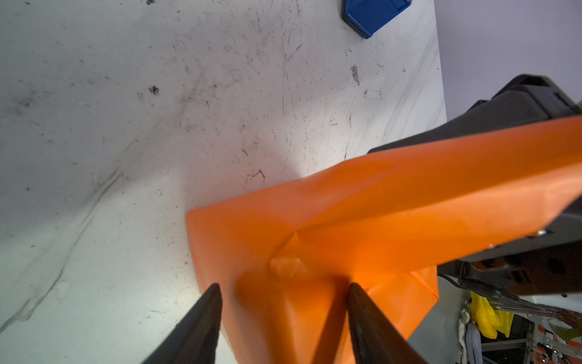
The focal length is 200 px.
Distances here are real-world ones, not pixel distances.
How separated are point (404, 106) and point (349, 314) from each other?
0.403 metres

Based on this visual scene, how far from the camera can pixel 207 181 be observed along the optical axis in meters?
0.180

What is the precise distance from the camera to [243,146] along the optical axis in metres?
0.198

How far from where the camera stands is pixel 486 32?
447 mm

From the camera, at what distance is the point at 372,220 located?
0.066m

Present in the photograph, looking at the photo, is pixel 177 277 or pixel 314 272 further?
pixel 177 277

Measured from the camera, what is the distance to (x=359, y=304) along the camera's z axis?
0.262 feet

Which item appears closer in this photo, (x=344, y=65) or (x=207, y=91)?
(x=207, y=91)

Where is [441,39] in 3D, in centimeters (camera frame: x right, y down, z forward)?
(37.2, -31.2, 48.9)

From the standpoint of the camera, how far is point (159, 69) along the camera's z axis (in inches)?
6.14

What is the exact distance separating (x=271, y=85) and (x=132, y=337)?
0.234 meters

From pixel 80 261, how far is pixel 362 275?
0.572ft

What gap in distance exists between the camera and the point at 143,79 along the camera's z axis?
0.150 metres

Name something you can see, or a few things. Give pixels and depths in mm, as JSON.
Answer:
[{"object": "blue tape dispenser", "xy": [371, 15], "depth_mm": 264}]

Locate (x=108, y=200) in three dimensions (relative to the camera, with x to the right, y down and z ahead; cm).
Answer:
(-12.2, 1.3, 14.1)

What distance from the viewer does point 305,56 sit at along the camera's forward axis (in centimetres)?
24.0

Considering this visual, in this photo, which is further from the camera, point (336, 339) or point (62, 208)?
point (62, 208)

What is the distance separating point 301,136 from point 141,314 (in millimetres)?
209
